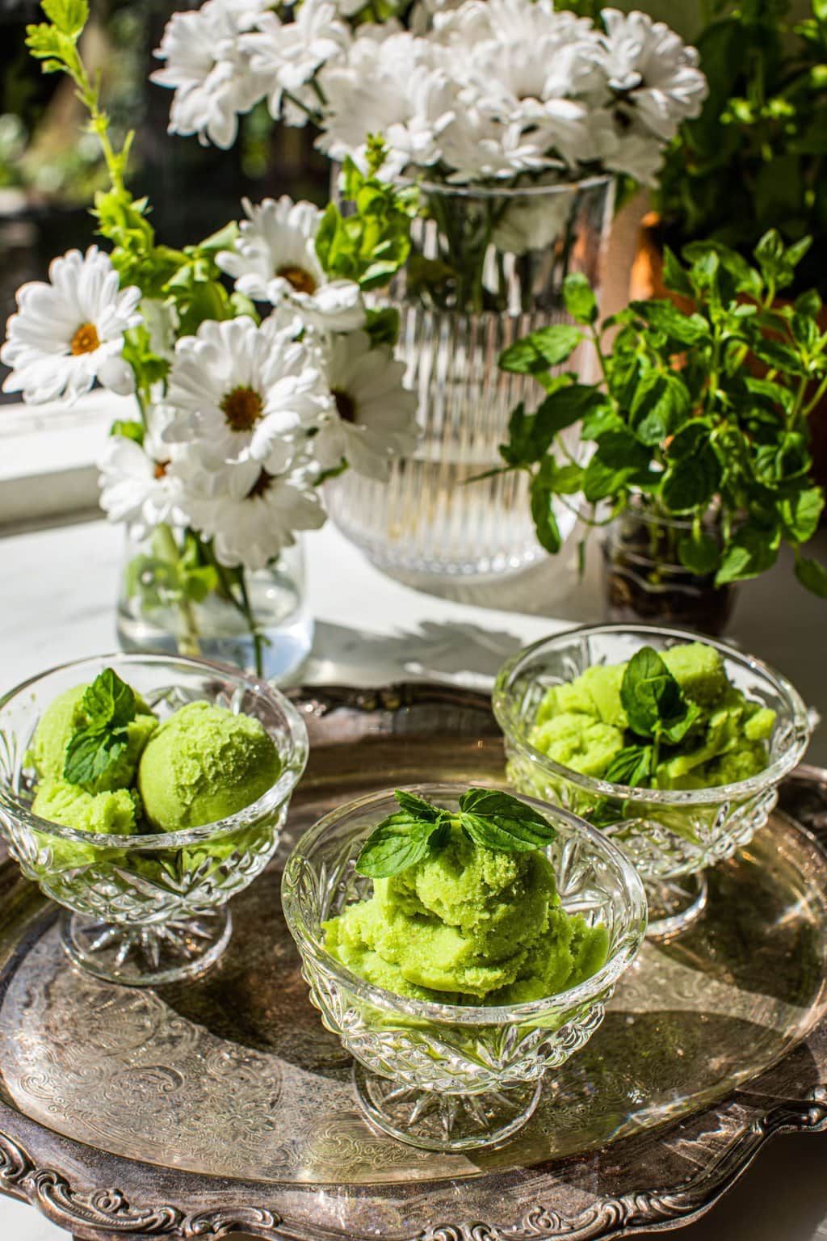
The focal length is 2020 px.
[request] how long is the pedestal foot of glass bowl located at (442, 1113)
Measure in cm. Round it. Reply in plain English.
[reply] The true length of the pedestal foot of glass bowl located at (442, 1113), not its pixel size, is 5 centimetres.
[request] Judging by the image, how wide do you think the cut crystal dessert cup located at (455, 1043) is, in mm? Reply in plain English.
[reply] The cut crystal dessert cup located at (455, 1043) measures 114 millimetres across.
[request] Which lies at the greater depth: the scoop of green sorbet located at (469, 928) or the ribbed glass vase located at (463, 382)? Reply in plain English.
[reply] In this photo, of the scoop of green sorbet located at (469, 928) and the ribbed glass vase located at (463, 382), the more distant one is the ribbed glass vase.
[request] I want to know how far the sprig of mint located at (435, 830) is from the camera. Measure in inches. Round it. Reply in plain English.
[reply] The z-distance from the camera to the sprig of mint located at (435, 830) is 25 inches.
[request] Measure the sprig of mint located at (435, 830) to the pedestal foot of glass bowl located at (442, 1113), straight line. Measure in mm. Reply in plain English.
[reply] From the sprig of mint located at (435, 830) to the pedestal foot of glass bowl located at (442, 1113) it is 97 millimetres.
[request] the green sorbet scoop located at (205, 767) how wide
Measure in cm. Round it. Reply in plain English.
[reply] The width across the green sorbet scoop located at (205, 767) works out to 5 centimetres.
